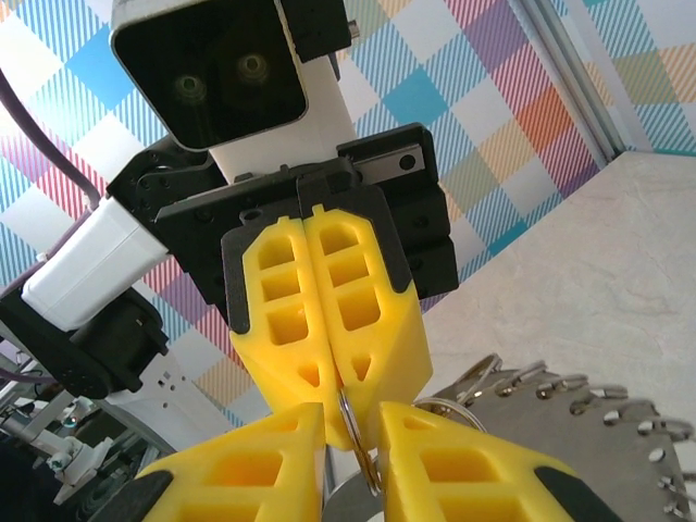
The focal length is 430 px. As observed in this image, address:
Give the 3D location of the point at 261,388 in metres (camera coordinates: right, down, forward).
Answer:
(-0.022, 0.033, 0.113)

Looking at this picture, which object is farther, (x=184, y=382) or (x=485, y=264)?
(x=485, y=264)

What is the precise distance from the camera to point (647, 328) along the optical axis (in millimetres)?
473

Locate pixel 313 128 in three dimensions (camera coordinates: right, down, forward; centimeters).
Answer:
(-1.0, -4.7, 15.2)

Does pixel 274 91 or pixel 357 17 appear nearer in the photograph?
pixel 274 91

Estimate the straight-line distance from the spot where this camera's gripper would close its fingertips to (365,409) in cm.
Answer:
0.6

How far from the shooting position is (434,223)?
0.167 metres

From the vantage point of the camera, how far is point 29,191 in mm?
687

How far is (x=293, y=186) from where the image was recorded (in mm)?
148

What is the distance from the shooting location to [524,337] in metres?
0.582

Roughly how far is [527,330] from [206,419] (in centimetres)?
43.1

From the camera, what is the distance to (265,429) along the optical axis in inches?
3.06

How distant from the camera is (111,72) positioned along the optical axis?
654 millimetres

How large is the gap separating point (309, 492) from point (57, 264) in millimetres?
350

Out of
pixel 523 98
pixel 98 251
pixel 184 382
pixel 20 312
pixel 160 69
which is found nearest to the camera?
pixel 160 69

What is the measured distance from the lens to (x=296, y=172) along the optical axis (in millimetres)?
150

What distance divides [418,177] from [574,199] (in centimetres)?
69.1

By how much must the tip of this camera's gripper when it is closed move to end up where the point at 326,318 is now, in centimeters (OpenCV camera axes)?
(-0.6, -2.1, 1.9)

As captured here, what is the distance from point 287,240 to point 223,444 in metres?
0.067

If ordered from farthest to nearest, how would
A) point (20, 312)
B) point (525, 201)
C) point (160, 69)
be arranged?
point (525, 201)
point (20, 312)
point (160, 69)

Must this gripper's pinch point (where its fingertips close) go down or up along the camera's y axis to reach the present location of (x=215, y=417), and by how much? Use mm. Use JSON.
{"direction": "down", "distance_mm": 143}

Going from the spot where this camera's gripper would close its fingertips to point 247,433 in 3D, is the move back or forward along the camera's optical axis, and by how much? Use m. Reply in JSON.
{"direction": "back", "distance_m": 0.017}

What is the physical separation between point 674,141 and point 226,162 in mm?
778

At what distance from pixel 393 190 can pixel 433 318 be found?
62.2 centimetres

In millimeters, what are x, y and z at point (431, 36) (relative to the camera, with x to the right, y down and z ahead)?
(146, -373, 701)

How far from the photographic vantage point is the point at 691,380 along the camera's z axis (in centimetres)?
40.4

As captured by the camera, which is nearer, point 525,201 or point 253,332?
point 253,332
